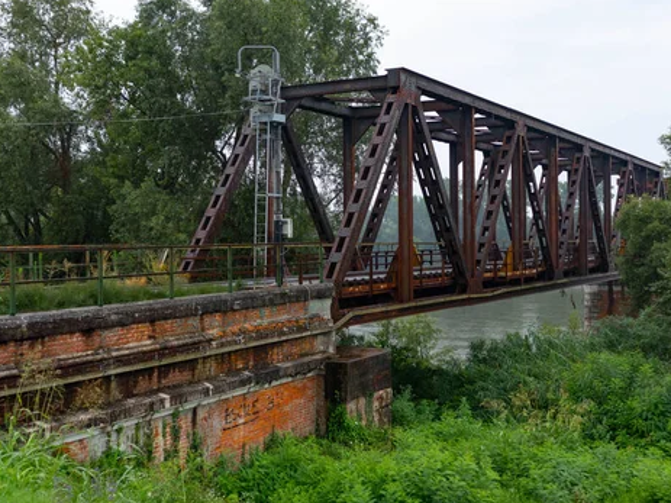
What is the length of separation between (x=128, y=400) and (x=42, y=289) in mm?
2336

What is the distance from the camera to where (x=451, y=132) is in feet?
76.9

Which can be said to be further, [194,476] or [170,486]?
[194,476]

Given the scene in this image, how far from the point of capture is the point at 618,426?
48.7 feet

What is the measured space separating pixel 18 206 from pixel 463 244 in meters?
19.9

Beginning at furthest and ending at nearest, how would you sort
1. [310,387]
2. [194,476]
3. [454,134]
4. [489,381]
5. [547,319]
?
[547,319], [454,134], [489,381], [310,387], [194,476]

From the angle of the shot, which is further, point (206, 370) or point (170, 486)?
point (206, 370)

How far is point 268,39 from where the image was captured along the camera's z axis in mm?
23818

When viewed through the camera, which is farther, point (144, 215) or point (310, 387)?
point (144, 215)

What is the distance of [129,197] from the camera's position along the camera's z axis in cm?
2458

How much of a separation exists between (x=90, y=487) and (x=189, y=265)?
835 cm

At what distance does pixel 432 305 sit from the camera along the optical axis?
16560mm

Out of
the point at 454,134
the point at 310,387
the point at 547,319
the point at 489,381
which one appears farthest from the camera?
the point at 547,319

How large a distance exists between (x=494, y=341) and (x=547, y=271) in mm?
3771

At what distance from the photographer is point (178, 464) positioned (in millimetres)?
9885

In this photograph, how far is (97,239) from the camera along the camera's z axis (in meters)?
30.2

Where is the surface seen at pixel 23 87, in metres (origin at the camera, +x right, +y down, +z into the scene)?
(-13.42, -7.05, 29.75)

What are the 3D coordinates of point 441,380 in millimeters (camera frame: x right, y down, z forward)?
(2791, 3400, 18453)

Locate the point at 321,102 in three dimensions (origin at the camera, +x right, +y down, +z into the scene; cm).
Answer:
(-39, -398, 1848)

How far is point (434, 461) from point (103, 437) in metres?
4.56

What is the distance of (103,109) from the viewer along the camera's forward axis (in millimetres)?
27491

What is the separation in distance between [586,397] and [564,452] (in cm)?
435

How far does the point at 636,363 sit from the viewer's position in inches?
726
